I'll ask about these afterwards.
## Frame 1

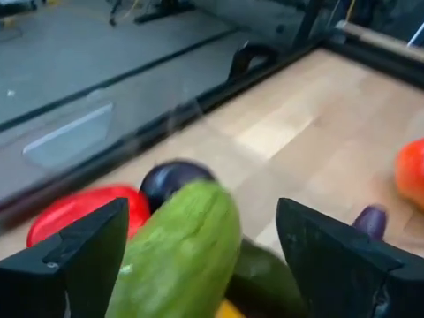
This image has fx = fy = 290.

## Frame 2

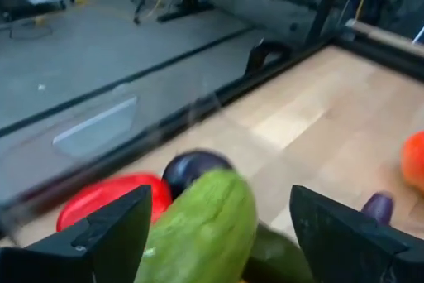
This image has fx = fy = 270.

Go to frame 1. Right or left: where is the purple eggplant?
Right.
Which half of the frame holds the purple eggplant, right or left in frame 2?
Right.
